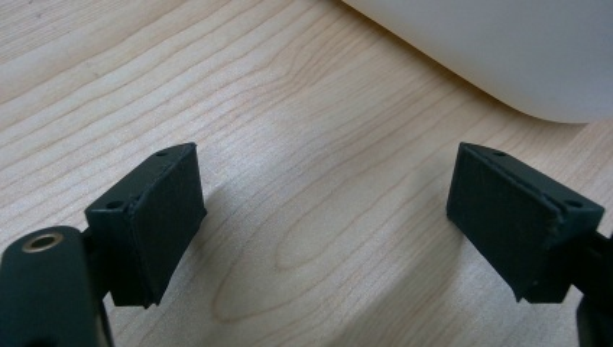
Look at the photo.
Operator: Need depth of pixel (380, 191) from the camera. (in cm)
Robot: Roughly 11.3 cm from the viewpoint.
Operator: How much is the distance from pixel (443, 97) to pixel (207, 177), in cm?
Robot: The distance is about 9.9 cm.
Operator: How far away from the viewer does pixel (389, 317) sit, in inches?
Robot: 3.9 in or so.
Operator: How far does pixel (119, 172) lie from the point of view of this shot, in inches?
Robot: It's roughly 4.4 in from the lens.
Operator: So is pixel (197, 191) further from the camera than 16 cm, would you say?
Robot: no
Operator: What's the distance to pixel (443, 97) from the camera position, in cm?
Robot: Depth: 13.0 cm.
